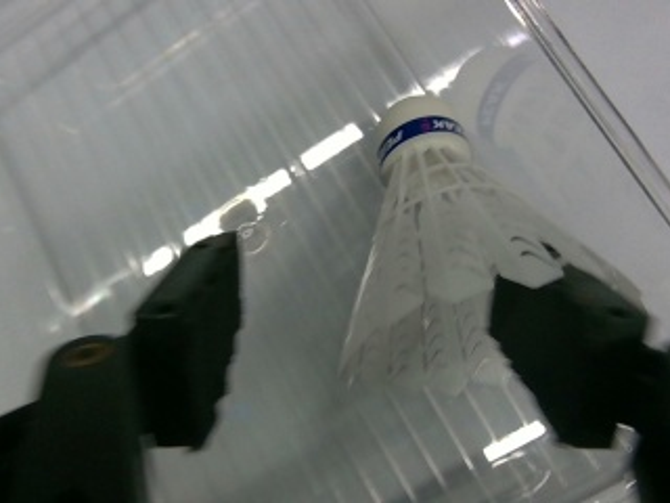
Which object, the surface at column 193, row 340 or the surface at column 344, row 361, has more distance to the camera?
=> The surface at column 344, row 361
Tell me the distance from the camera to the surface at column 377, row 99.
=> 5.9 inches
Could you estimate how far the surface at column 637, row 55 is from the camera?
=> 5.5 inches
From the camera, how far is the surface at column 369, row 185?
=> 5.9 inches
How far away does the surface at column 428, row 355 sit from the point where this was shot?
=> 5.6 inches
